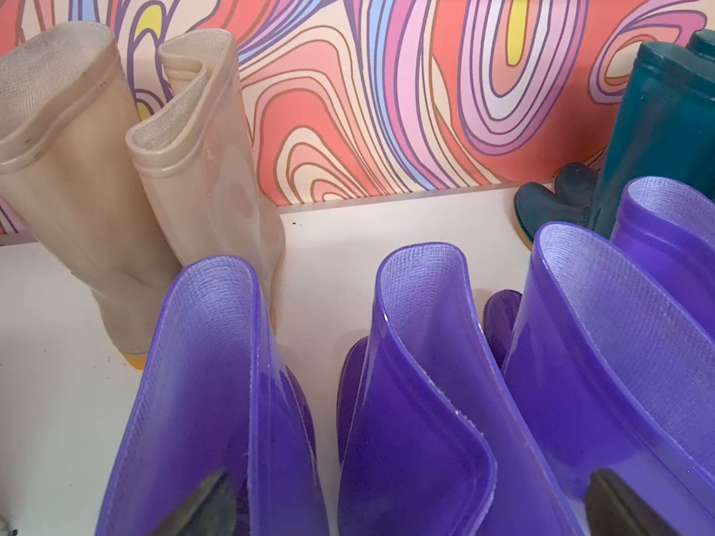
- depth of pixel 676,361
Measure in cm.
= 17.8
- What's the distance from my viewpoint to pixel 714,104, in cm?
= 32.8
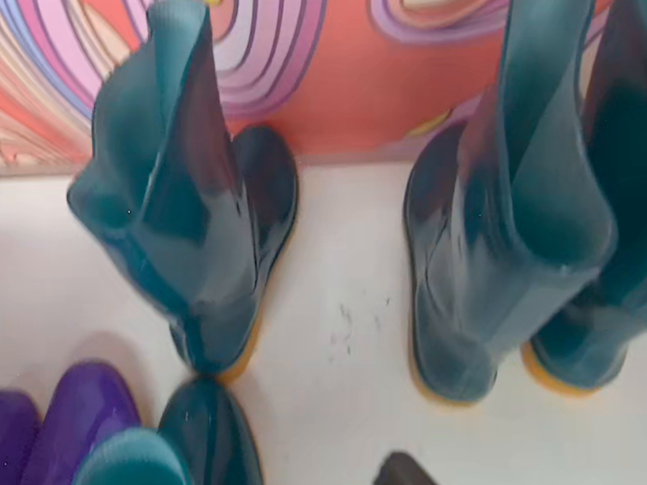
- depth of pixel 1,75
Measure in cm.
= 54.6
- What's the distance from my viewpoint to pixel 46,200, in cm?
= 59.8
